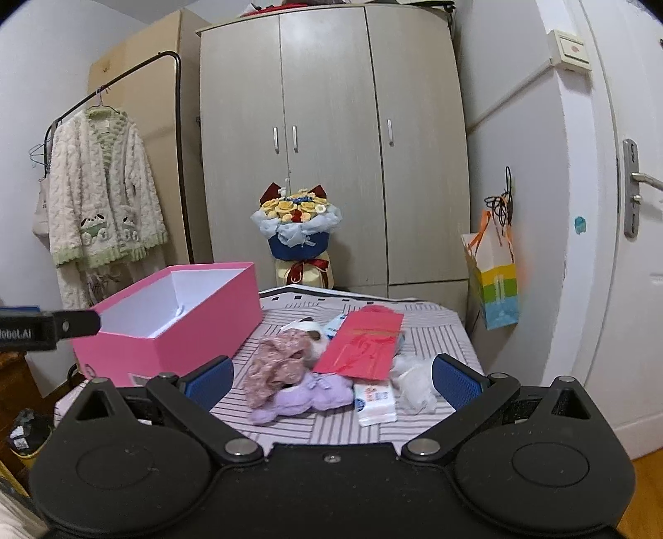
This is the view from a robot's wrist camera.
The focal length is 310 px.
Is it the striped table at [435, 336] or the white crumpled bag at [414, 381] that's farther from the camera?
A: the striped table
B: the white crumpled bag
A: the striped table
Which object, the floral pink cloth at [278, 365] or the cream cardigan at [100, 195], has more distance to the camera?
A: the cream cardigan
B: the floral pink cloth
A: the cream cardigan
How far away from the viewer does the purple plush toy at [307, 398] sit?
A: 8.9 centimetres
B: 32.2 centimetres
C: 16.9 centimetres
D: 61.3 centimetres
B: 32.2 centimetres
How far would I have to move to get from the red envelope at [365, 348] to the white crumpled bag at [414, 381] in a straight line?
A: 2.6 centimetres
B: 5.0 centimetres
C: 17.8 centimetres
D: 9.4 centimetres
D: 9.4 centimetres
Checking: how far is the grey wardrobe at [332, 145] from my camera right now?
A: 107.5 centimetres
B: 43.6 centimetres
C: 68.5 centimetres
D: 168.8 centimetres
A: 107.5 centimetres
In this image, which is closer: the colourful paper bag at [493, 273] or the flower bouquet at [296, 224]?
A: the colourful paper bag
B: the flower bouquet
A: the colourful paper bag
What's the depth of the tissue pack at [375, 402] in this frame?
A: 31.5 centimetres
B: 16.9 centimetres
A: 31.5 centimetres
